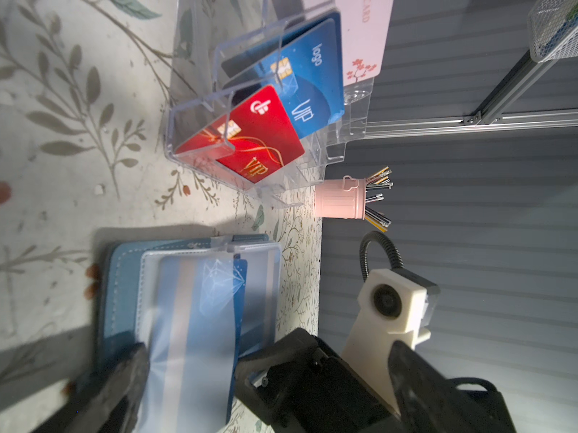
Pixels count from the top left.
(1) If a laser dot intended for the pink-white card @ (364,38) fell on the red VIP card @ (250,139), would the dot be off to the left or right of where it should be?
Solution: left
(2) Sorting by position in the frame with the highest in the image listed first, which of the pink-white card @ (364,38) or the credit cards @ (219,292) comes first?
Solution: the pink-white card
(3) Using column numbers that increase to the right, is the column of the credit cards @ (219,292) the bigger number compared with the blue VIP card @ (306,86)?
Solution: no
